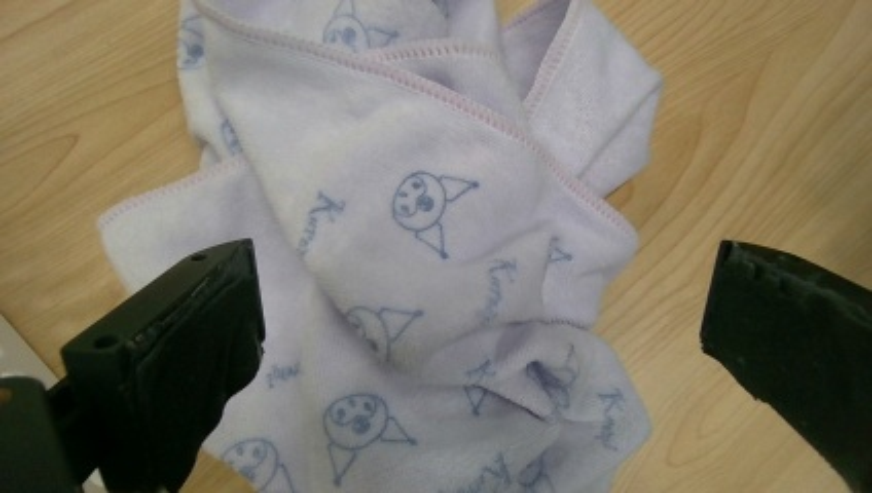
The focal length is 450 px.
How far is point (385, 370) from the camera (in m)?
0.148
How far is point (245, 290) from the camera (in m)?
0.083
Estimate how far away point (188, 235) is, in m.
0.164
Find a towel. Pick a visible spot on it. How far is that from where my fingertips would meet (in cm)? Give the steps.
Where the fingertips would meet: pixel (474, 276), depth ≈ 11.4 cm
Towel: pixel (443, 206), depth ≈ 15.1 cm
Forward = object depth - fingertip depth = 15.1 - 11.4 = 3.7 cm
Right of the fingertips ≈ -0.7 cm
Down from the fingertips ≈ -2.1 cm
Straight-line distance = sqrt(forward^2 + right^2 + down^2) = sqrt(3.7^2 + (-0.7)^2 + (-2.1)^2) = 4.3 cm
